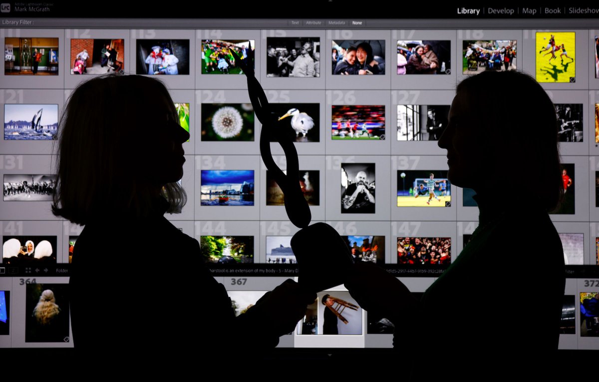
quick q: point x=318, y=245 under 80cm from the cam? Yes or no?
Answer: no
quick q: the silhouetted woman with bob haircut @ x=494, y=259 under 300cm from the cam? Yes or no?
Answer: yes
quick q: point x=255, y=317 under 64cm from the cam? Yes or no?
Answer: no
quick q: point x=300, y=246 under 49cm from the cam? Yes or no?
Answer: no
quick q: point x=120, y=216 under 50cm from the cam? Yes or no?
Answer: no
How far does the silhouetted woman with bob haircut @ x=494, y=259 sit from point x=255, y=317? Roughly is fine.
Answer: 0.48m
